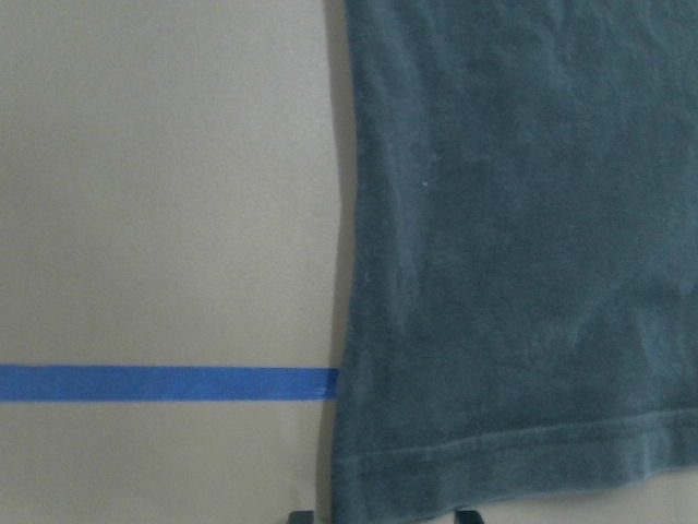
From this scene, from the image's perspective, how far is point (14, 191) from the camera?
0.452ft

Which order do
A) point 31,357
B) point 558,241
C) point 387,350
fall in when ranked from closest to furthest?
point 31,357
point 387,350
point 558,241

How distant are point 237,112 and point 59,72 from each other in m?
0.05

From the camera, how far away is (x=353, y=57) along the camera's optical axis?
0.551 feet

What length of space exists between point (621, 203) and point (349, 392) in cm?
12.5

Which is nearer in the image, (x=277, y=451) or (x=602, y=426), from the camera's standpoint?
(x=277, y=451)

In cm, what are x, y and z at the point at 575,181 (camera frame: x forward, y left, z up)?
(18.7, -8.3, 3.1)

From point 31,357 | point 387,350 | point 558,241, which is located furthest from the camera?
point 558,241

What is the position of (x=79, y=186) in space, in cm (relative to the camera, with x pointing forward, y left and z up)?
(14.2, 7.6, 2.2)

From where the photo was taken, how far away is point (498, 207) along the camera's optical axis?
0.580ft

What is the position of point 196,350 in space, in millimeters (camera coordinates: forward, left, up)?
(147, 44, -25)

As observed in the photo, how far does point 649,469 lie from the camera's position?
0.596ft

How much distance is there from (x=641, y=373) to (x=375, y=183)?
0.12 meters

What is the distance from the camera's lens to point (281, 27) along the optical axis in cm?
16.3

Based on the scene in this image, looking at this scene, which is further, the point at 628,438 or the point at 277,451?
the point at 628,438

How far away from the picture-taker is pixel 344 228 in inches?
6.41

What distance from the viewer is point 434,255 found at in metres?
0.17

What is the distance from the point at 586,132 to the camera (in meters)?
0.19

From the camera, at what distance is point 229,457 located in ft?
0.48

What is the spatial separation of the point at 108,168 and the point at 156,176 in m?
0.01

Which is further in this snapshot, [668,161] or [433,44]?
[668,161]

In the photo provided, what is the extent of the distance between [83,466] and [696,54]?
269 mm

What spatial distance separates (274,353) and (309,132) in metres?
0.07
